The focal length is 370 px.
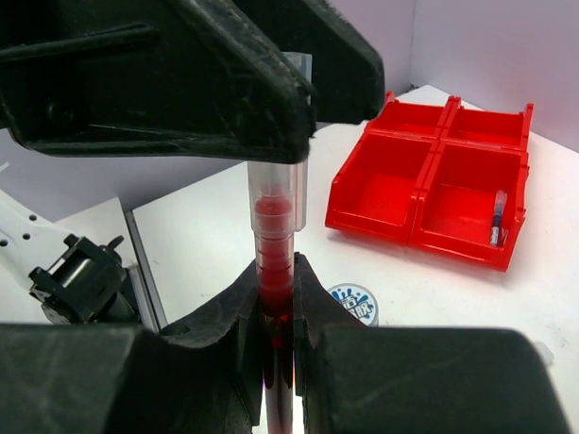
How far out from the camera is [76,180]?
649 millimetres

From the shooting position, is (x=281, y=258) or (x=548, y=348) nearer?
(x=281, y=258)

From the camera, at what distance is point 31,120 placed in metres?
0.094

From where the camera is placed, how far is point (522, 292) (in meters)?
0.441

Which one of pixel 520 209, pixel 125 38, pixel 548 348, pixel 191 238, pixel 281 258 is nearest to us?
pixel 125 38

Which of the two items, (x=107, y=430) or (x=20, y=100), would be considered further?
(x=20, y=100)

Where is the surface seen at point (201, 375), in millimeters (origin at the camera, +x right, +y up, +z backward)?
(-12, -22, -51)

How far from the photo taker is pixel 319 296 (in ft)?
0.320

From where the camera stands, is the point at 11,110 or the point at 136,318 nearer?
the point at 11,110

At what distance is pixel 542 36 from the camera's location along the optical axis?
57.5 cm

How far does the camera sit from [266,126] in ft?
0.207

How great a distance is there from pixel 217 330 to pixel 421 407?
2.04 inches

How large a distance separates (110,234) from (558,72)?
779mm

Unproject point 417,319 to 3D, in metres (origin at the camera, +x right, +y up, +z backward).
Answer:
(0.152, -0.122, -0.440)

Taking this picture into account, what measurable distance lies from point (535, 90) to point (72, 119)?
0.737 metres

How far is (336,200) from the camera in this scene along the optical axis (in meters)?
0.531

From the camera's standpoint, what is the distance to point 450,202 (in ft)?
1.840

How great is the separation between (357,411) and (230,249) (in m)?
0.551

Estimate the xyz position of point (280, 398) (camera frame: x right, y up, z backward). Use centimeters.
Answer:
(-0.3, -5.8, -11.9)

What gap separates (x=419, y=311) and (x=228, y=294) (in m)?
0.400

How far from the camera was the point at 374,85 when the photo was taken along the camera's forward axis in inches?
3.04

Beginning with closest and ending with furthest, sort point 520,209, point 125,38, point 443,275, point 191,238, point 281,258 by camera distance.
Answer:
point 125,38 < point 281,258 < point 520,209 < point 443,275 < point 191,238
